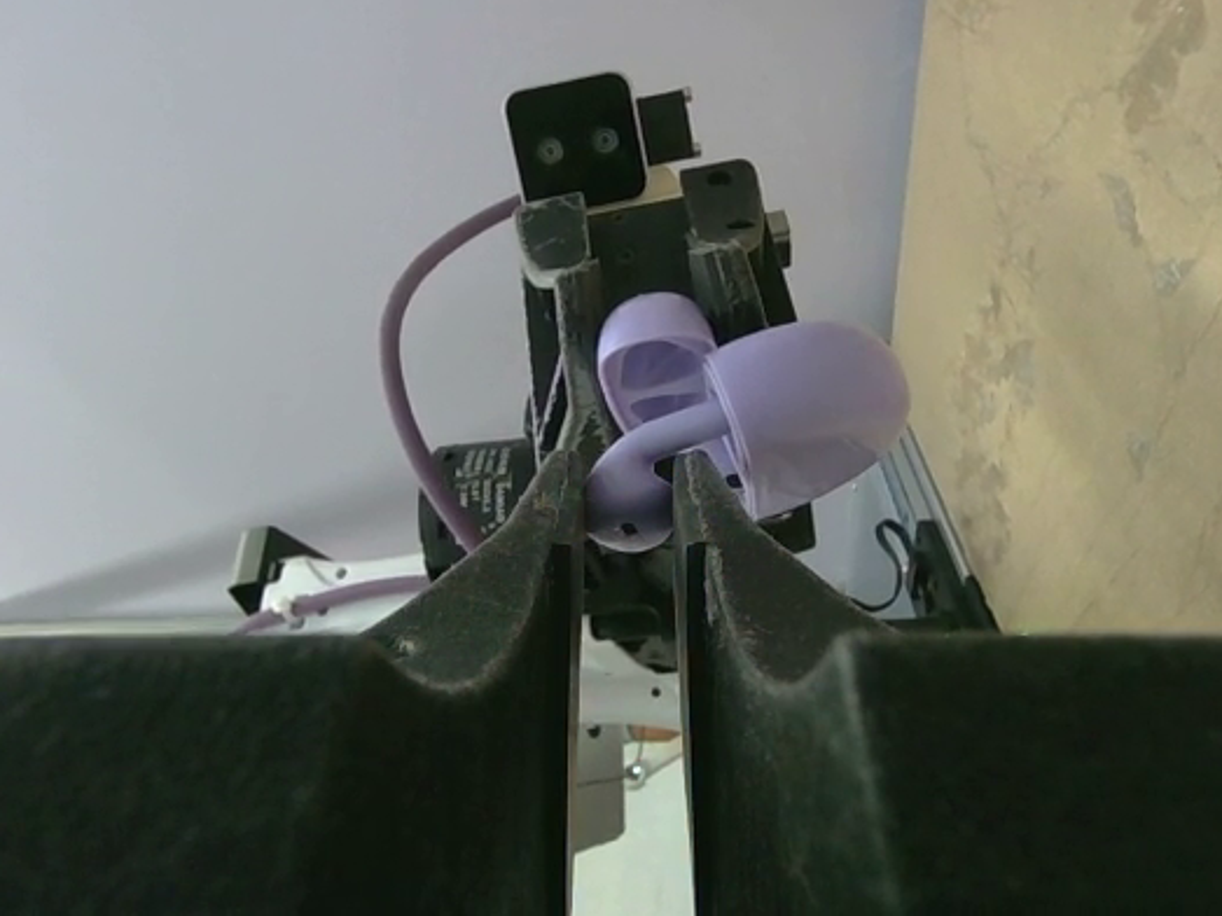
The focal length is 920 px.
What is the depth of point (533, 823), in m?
0.077
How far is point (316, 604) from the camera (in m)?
0.416
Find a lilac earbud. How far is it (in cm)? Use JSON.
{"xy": [797, 407], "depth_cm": 14.2}
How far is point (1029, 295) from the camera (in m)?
0.446
